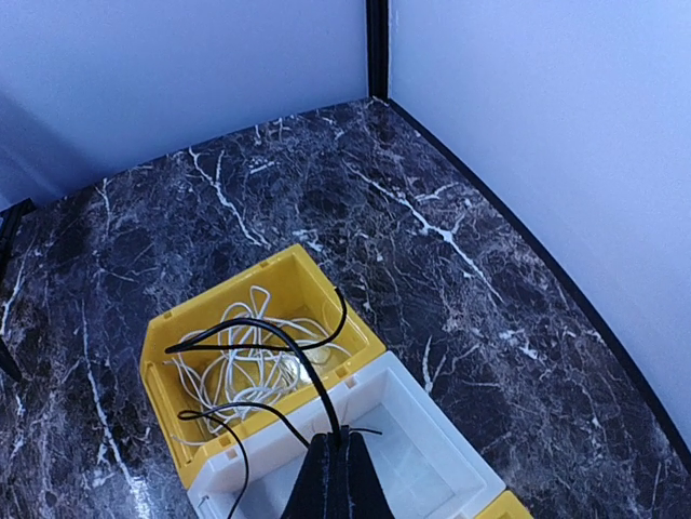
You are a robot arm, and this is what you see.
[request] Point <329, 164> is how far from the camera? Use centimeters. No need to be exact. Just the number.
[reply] 51
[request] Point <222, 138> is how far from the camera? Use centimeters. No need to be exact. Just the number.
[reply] 58
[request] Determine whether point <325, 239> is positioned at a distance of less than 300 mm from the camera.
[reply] No
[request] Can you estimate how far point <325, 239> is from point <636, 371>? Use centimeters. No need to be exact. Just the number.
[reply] 38
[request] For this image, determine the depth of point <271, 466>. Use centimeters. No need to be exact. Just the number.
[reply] 24
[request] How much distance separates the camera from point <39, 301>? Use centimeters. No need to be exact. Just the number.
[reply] 38
